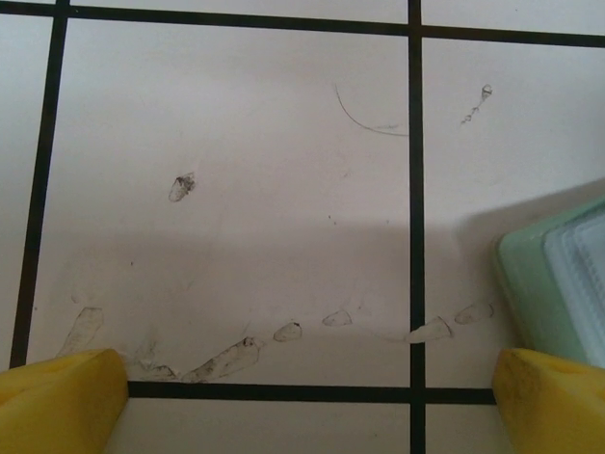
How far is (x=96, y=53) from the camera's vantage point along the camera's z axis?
104 millimetres

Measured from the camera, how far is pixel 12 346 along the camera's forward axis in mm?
93

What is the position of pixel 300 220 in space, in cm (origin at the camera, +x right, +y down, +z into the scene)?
(-0.1, -0.2, 10.0)

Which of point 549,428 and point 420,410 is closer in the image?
point 549,428

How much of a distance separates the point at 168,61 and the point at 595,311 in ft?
0.43

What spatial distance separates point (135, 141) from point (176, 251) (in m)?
0.03

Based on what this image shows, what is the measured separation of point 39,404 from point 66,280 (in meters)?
0.04

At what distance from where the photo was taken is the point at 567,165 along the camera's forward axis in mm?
106

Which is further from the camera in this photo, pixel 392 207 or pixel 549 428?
pixel 392 207

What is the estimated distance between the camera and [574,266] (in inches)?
3.78

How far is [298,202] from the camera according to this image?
0.10 meters

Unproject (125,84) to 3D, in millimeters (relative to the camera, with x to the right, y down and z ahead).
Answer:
(-48, -39, 103)

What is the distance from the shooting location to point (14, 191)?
0.10 metres

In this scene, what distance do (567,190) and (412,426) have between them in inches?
3.00

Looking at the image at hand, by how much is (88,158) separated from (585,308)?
13.4 centimetres

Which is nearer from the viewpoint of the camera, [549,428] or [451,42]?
[549,428]

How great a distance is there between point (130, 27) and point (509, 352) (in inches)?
5.09

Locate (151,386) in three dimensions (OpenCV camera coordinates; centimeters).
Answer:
(-3.7, 3.9, 9.4)

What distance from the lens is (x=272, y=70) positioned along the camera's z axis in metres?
0.11

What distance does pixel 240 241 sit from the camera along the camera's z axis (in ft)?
0.33

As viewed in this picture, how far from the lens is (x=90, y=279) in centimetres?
9.6
